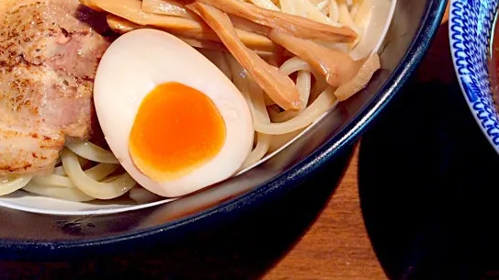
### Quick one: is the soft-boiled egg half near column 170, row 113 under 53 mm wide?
yes

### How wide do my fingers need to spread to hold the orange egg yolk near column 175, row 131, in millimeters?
30 mm, roughly.

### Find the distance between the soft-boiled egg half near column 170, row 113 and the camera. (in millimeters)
The depth is 261 mm.

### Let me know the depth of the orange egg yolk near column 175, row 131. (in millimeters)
Somewhere near 259 mm.

